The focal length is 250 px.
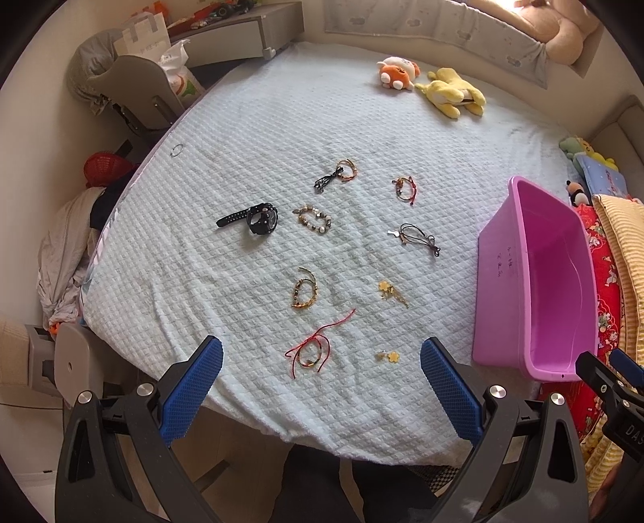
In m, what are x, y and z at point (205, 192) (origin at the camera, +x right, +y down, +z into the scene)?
(-0.292, -0.191, 0.544)

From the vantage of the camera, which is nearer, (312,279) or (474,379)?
(474,379)

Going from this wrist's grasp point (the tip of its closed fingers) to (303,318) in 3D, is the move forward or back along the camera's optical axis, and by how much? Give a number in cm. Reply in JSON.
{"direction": "forward", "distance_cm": 31.0}

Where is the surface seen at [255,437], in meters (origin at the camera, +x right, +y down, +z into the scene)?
(-0.306, 0.766, 0.906)

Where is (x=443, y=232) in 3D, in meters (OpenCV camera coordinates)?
(0.266, -0.082, 0.494)

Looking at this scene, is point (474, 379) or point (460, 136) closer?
point (474, 379)

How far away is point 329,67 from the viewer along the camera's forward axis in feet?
2.443

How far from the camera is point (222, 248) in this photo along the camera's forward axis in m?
0.493

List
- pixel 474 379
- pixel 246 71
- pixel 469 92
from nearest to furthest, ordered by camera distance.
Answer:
1. pixel 474 379
2. pixel 469 92
3. pixel 246 71

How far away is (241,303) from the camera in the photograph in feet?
1.473

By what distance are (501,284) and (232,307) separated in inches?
19.40

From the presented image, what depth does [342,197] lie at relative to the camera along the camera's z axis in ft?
1.722

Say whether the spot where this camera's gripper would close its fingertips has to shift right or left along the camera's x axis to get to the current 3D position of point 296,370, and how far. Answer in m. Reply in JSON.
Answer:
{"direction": "left", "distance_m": 0.045}

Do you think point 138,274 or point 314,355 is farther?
point 138,274

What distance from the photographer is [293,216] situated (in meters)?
0.514

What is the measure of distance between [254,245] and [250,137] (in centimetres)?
34.3

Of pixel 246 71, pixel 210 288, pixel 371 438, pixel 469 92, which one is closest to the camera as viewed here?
pixel 371 438

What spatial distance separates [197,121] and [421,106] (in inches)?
29.64

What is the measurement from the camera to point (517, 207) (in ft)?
1.007

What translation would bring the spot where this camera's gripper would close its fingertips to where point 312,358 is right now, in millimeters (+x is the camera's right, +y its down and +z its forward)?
(-17, 122, 284)

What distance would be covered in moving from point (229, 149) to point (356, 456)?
2.549 ft

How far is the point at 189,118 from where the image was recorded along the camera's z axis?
2.140 feet

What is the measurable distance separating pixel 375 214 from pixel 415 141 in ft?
0.958

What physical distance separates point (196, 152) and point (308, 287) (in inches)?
20.61

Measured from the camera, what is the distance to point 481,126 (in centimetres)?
63.2

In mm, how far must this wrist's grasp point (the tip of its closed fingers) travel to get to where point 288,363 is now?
316

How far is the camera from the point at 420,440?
0.348 meters
